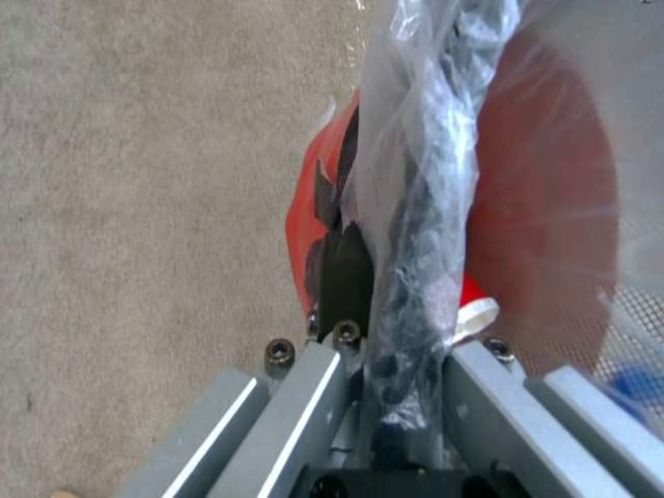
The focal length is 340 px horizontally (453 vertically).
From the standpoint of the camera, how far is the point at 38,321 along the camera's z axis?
0.354 meters

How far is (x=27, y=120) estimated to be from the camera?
1.192 feet

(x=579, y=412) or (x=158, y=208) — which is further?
(x=158, y=208)

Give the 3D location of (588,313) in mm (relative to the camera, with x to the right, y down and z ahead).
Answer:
(153, 30, 198)

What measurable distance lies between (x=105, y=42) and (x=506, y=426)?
0.489 m

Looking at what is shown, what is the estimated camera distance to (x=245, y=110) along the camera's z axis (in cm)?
44.0

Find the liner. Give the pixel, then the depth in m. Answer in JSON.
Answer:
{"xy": [422, 208], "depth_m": 0.083}

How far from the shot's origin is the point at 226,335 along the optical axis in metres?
0.413

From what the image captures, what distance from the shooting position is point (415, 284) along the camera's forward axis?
8.4cm

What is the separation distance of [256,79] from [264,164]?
8.7 centimetres

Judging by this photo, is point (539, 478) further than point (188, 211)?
No

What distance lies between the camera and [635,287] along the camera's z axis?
0.597ft

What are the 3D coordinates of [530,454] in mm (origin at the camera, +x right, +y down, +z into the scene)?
(38, 30, 63)

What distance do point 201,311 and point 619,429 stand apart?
1.320 feet

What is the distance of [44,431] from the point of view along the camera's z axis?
0.348 m

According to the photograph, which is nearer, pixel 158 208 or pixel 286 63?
pixel 158 208

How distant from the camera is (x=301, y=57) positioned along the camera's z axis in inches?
18.49

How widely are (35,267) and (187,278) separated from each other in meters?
0.151
